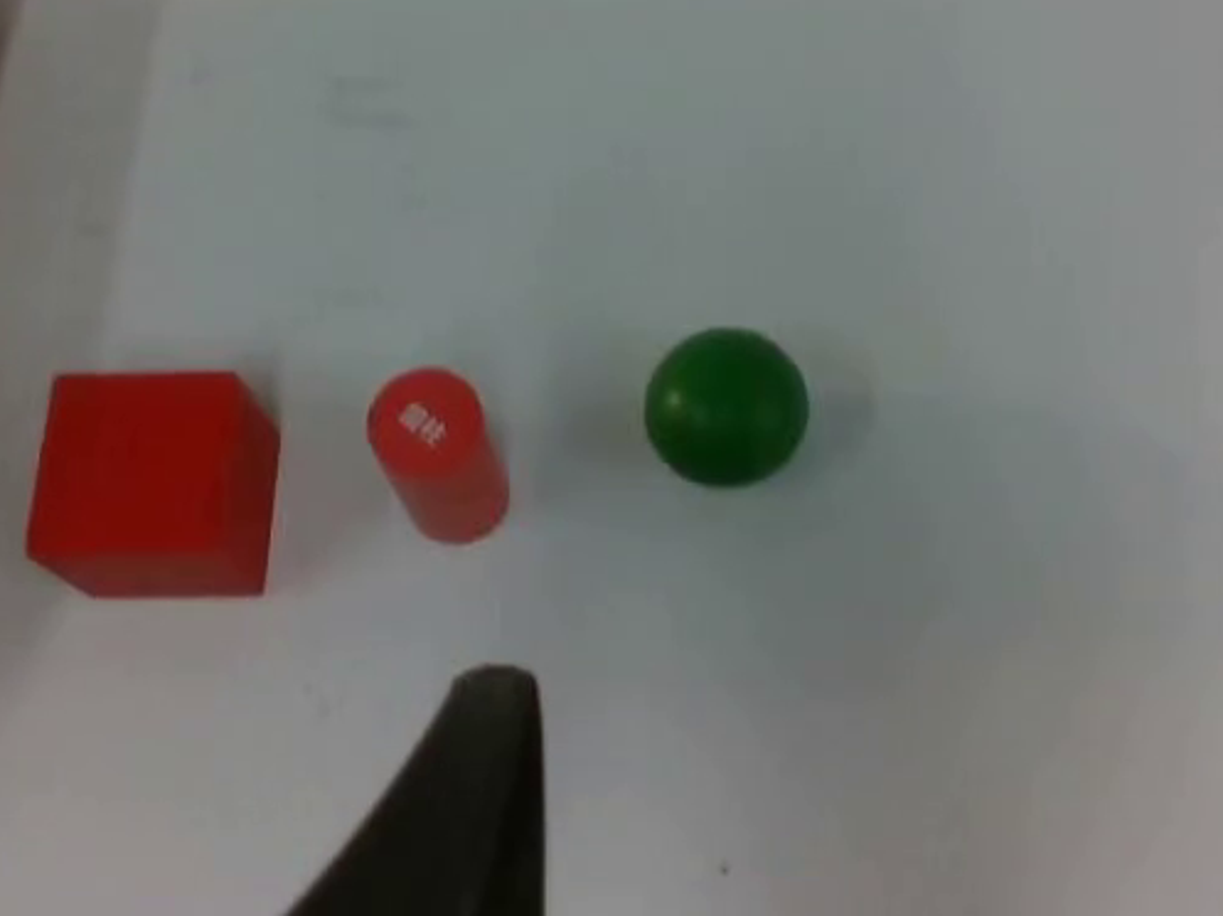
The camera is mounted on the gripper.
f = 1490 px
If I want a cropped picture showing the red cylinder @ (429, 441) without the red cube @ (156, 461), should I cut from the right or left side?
left
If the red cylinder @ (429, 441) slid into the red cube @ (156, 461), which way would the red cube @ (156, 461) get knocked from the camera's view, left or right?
left
